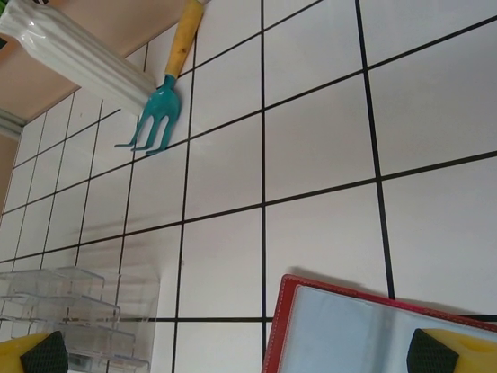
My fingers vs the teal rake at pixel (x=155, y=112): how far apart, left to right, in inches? Left by 3.8 in.
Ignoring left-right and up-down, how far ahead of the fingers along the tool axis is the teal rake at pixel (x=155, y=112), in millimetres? Roughly 396 mm.
